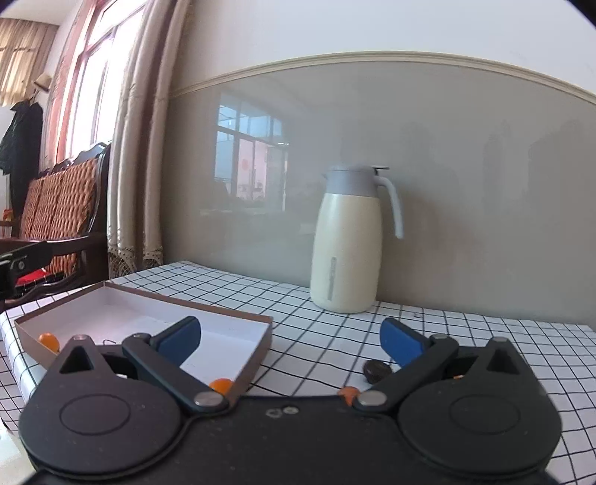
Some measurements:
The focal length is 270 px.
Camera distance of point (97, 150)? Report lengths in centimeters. Somewhere near 87.6 cm.
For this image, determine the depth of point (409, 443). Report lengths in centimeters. About 4.1 cm from the camera.
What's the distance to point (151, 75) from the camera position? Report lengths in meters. It's 0.662 m away.
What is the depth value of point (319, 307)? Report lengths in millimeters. The camera is 526 mm from point (319, 307).
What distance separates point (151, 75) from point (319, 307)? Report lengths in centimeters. Roughly 84.3 cm.
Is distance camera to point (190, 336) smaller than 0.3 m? Yes.
